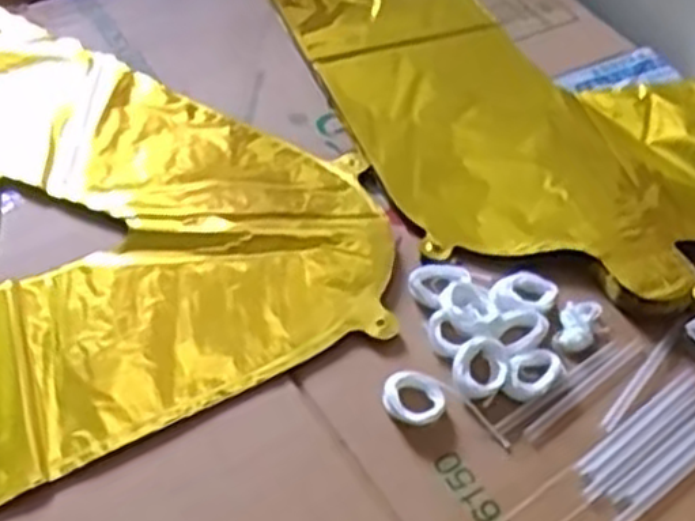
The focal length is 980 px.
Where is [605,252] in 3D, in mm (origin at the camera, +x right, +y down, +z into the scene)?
(129, -4, 492)

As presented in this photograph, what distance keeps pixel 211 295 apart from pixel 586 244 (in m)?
0.19

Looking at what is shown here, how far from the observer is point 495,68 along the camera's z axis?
592 mm

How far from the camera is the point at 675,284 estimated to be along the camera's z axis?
0.47 m

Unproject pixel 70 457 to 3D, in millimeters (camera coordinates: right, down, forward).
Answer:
(-114, 81, 398)

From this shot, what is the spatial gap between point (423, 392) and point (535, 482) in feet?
0.20

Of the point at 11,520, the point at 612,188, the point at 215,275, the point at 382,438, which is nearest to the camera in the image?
the point at 11,520

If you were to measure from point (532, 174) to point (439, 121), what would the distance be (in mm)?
64

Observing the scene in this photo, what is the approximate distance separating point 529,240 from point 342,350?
118 millimetres

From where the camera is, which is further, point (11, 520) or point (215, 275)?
point (215, 275)

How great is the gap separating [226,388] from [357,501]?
0.248ft

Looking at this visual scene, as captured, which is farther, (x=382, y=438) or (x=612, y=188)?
(x=612, y=188)

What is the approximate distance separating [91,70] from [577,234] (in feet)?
0.93

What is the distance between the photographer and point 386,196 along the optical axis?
0.52m

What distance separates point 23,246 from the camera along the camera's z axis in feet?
1.55

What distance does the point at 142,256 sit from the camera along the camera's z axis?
47.0 cm

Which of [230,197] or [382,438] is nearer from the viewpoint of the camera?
[382,438]

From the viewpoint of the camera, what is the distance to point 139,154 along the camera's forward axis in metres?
0.52

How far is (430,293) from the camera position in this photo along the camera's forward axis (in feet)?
1.55

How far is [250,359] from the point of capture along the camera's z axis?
43.6cm

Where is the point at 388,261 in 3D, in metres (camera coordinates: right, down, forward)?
(0.020, 0.001, 0.482)

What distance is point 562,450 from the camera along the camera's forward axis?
0.42m

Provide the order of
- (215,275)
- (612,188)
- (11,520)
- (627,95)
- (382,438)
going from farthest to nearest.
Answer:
1. (627,95)
2. (612,188)
3. (215,275)
4. (382,438)
5. (11,520)
